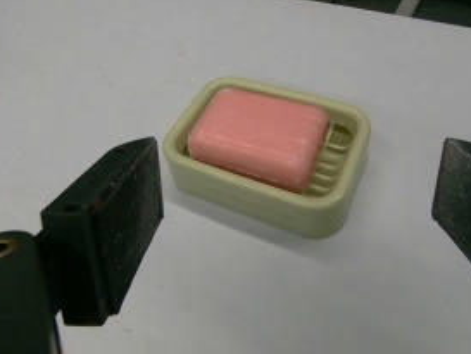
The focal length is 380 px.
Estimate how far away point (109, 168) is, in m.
0.080
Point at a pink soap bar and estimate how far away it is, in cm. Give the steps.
Location: (257, 133)
Opposite edges: (203, 116), (317, 153)
Span in the image = √((317 − 203)² + (153 − 116)²) = 120 px
True span ≈ 7.4 cm
Distance from the camera = focal length × true span ÷ span in the image = 380 × 7.4 ÷ 120 = 23.4 cm
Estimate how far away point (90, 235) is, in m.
0.066
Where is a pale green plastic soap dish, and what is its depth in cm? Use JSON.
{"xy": [309, 213], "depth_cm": 20.7}
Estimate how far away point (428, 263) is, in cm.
21.1
